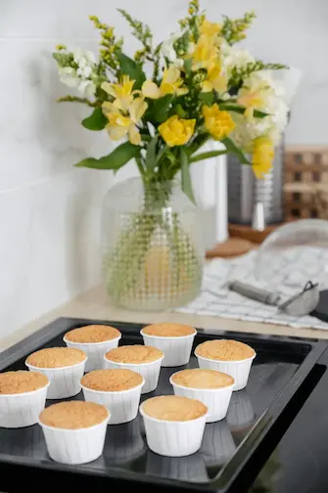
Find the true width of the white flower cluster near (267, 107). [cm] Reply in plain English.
A gripper closing on the white flower cluster near (267, 107) needs an opening of about 7.3 centimeters.

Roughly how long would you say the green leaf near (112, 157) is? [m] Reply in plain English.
The true length of the green leaf near (112, 157), not its pixel size, is 0.092 meters.

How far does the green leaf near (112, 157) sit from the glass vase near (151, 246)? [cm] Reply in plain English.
The segment joining the glass vase near (151, 246) and the green leaf near (112, 157) has a length of 14.1 centimeters.

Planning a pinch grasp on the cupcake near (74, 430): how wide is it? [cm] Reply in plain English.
The cupcake near (74, 430) is approximately 6.5 centimeters in width.

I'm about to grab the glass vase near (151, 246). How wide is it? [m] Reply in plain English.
The estimated width of the glass vase near (151, 246) is 0.147 meters.

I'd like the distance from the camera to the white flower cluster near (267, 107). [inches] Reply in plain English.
In this image, the depth of the white flower cluster near (267, 107) is roughly 75.5 inches.

